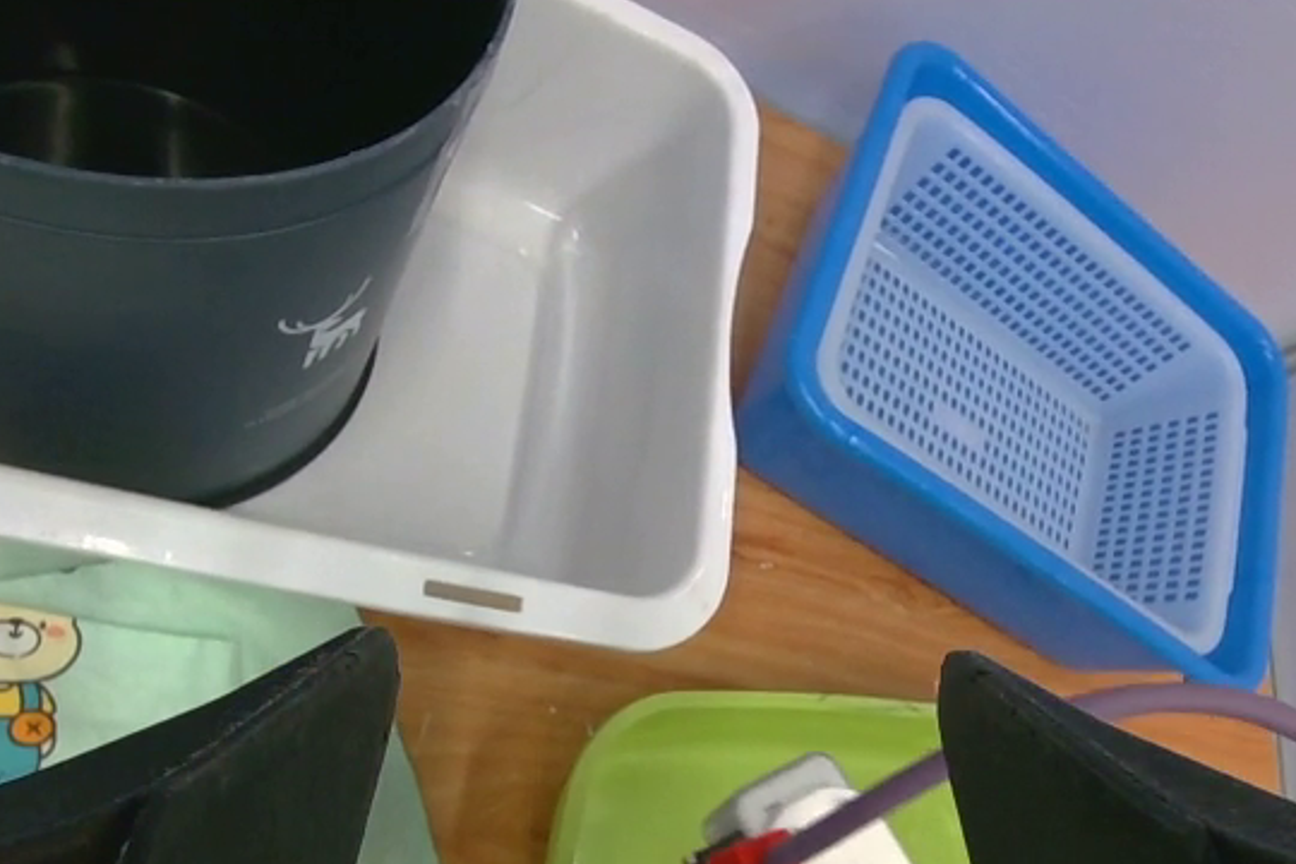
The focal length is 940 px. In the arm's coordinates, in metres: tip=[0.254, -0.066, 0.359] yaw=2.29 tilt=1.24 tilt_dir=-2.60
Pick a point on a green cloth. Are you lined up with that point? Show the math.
Green cloth: pixel (169, 637)
Spot straight below the gripper: (334, 788)
Offset right in the picture ≈ -0.082 m
Offset up in the picture ≈ 0.061 m
Picture right, in the arm's axes = (cos(yaw), sin(yaw)) = (cos(2.29), sin(2.29)) = (-0.659, 0.752)
Picture up, in the arm's axes = (-sin(yaw), cos(yaw)) = (-0.752, -0.659)
Move = offset right × picture right + offset up × picture up = -0.082 × (-0.659, 0.752) + 0.061 × (-0.752, -0.659) = (0.008, -0.102) m
Goal = tip + move = (0.254, -0.066) + (0.008, -0.102) = (0.262, -0.168) m
Distance to move = √(0.008² + (-0.102)²) = 0.102 m
Lined up (within 0.02 m)? 0.102 ≥ 0.02, so no
